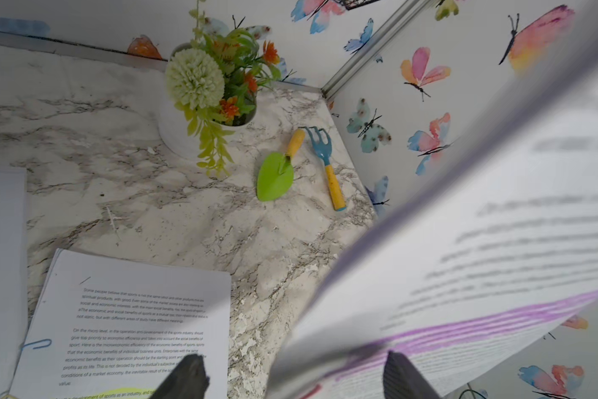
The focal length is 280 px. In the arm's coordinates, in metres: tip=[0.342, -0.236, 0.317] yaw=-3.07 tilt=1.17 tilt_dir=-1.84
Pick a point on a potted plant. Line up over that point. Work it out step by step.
Potted plant: at (218, 69)
Where the gripper would land: (108, 393)
Gap right in the image ≈ -0.010 m, ignoring height (the point only appears right of the landing spot because of the viewpoint)
Gap up in the image ≈ 0.297 m
Image right, in the arm's axes = (cos(yaw), sin(yaw)) = (cos(-3.07), sin(-3.07)) = (-0.997, -0.072)
Image up, in the arm's axes = (-sin(yaw), cos(yaw)) = (0.072, -0.997)
Move = gap right · image right + gap up · image up = -0.010 · (-0.997, -0.072) + 0.297 · (0.072, -0.997) = (0.031, -0.295) m
Target = tip + move = (0.342, -0.236) + (0.031, -0.295) = (0.373, -0.531) m
Length of the move = √(0.031² + (-0.295)²) = 0.297 m
Lined up already (within 0.02 m)? 0.297 ≥ 0.02, so no
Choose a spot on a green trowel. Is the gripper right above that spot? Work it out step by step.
Green trowel: at (274, 181)
Where the gripper would land: (108, 393)
Gap right in the image ≈ 0.173 m
Gap up in the image ≈ 0.317 m
Image right, in the arm's axes = (cos(yaw), sin(yaw)) = (cos(-3.07), sin(-3.07)) = (-0.997, -0.072)
Image up, in the arm's axes = (-sin(yaw), cos(yaw)) = (0.072, -0.997)
Move = gap right · image right + gap up · image up = 0.173 · (-0.997, -0.072) + 0.317 · (0.072, -0.997) = (-0.150, -0.329) m
Target = tip + move = (0.342, -0.236) + (-0.150, -0.329) = (0.192, -0.565) m
Length of the move = √((-0.150)² + (-0.329)²) = 0.362 m
Lined up (within 0.02 m)? 0.362 ≥ 0.02, so no
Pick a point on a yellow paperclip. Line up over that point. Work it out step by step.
Yellow paperclip: at (7, 395)
Where the gripper would land: (108, 393)
Gap right in the image ≈ -0.080 m
Gap up in the image ≈ -0.003 m
Image right, in the arm's axes = (cos(yaw), sin(yaw)) = (cos(-3.07), sin(-3.07)) = (-0.997, -0.072)
Image up, in the arm's axes = (-sin(yaw), cos(yaw)) = (0.072, -0.997)
Move = gap right · image right + gap up · image up = -0.080 · (-0.997, -0.072) + (-0.003) · (0.072, -0.997) = (0.080, 0.009) m
Target = tip + move = (0.342, -0.236) + (0.080, 0.009) = (0.422, -0.227) m
Length of the move = √(0.080² + 0.009²) = 0.081 m
Lined up already (within 0.02 m)? 0.081 ≥ 0.02, so no
